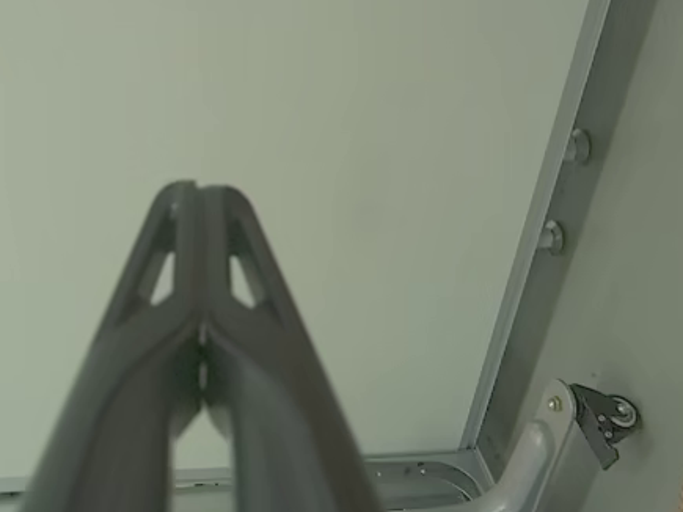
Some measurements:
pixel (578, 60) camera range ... 71.9 centimeters.
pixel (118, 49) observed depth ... 60.3 centimeters.
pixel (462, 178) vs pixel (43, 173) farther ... Pixel (462, 178).
